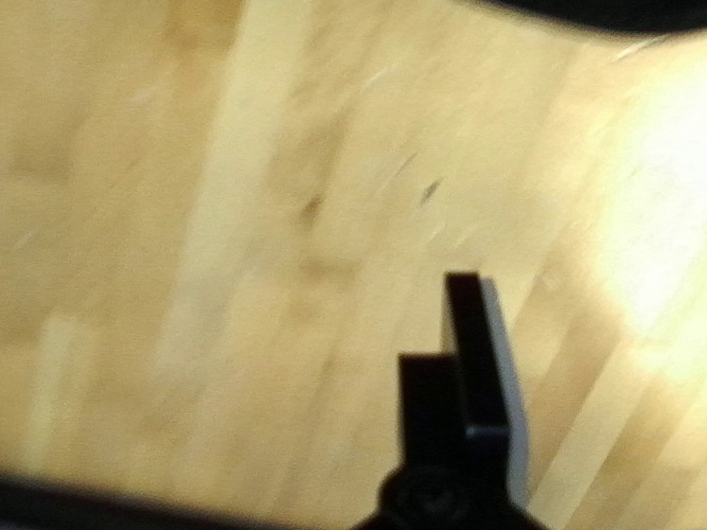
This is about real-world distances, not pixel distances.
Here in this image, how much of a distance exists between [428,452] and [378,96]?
1.100 feet

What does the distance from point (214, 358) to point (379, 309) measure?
0.09 meters

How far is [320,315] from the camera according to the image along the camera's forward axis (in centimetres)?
50.1

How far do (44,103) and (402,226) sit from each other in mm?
172

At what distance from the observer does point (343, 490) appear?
0.57 m

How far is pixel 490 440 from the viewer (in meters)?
0.11

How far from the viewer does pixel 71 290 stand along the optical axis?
0.49 meters

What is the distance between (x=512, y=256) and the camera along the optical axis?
48.5 centimetres

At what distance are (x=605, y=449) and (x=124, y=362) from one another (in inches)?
10.54

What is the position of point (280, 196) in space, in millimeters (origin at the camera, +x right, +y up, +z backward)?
(-34, 32, -462)

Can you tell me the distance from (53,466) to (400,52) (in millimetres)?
304

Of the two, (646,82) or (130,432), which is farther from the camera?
(130,432)

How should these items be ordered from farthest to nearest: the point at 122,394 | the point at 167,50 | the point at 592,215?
1. the point at 122,394
2. the point at 592,215
3. the point at 167,50

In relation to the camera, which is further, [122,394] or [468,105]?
[122,394]

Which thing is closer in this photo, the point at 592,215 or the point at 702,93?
the point at 702,93

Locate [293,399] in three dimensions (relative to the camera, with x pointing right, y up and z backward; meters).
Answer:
(-0.031, -0.072, -0.532)

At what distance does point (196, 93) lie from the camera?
17.05 inches

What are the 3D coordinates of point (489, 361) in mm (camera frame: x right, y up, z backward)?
(17, -12, -121)

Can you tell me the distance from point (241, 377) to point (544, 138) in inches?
7.86

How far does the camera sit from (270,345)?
51.1cm

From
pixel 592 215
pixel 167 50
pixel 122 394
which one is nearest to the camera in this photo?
pixel 167 50

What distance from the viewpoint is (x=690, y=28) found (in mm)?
278

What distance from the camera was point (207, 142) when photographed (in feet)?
1.47
